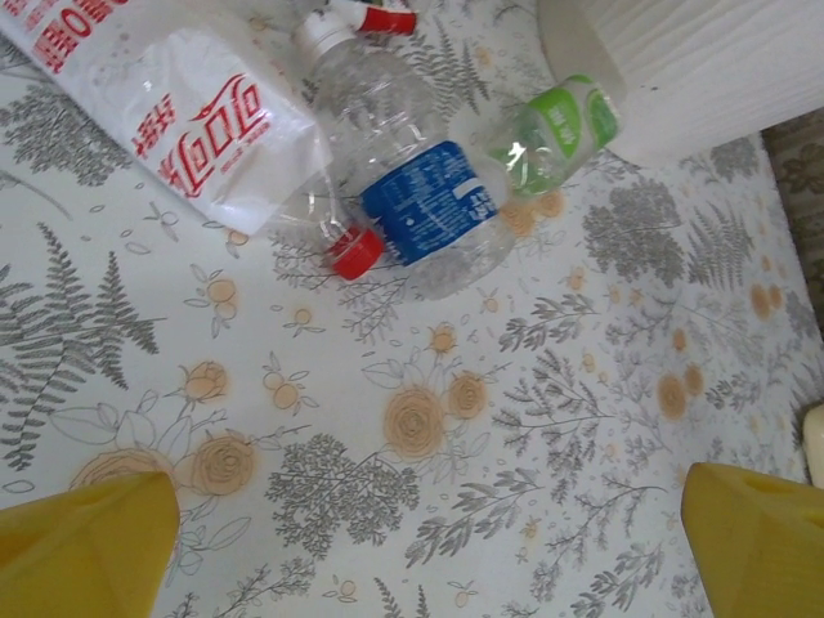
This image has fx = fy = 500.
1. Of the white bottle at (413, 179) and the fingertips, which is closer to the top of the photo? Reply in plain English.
The white bottle at (413, 179) is nearer the top of the photo than the fingertips.
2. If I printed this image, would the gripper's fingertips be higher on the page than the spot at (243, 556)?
Yes.
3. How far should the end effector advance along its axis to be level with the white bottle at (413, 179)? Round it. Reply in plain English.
The forward distance from the fingertips along the gripper's axis to the white bottle at (413, 179) is 7 inches.
